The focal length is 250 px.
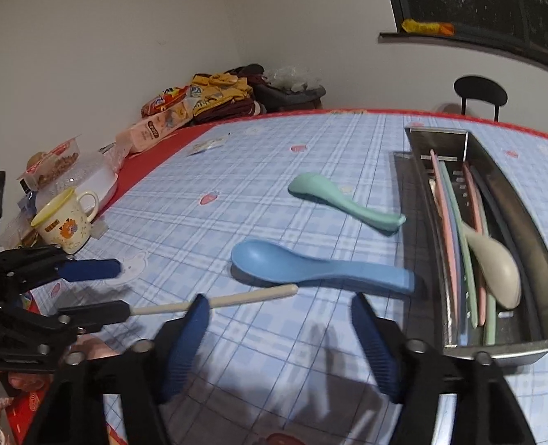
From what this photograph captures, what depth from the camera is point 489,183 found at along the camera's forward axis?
19.0 cm

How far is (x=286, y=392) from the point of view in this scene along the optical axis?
0.405ft

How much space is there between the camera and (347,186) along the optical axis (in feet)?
0.89

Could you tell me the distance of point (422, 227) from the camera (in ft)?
0.65

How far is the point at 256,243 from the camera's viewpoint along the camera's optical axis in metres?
0.20

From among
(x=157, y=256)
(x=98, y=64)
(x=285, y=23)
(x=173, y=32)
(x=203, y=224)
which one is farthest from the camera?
(x=285, y=23)

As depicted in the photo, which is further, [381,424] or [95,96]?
[95,96]

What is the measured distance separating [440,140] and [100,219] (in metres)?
0.55

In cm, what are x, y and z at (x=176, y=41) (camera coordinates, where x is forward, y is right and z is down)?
(81.5, -41.7, -77.6)

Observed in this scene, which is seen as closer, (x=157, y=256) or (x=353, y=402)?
(x=353, y=402)

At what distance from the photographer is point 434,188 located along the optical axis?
211 mm

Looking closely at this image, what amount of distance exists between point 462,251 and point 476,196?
96 millimetres

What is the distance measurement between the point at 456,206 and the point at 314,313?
15.9cm

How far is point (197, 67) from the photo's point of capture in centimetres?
95.3

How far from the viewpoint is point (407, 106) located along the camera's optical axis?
1011mm

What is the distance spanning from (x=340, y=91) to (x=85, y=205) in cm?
118.6

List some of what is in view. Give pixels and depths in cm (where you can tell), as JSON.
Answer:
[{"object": "blue checked tablecloth", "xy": [321, 142], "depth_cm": 38.5}, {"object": "cream mug", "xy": [66, 219], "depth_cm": 28.6}, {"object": "metal tray", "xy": [543, 269]}, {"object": "black chair", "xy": [481, 92]}, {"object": "green spoon", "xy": [342, 200], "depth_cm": 24.1}, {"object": "blue spoon", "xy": [313, 269], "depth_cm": 17.5}]

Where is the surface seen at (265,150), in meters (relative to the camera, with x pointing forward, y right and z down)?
(0.407, -0.014, -0.118)
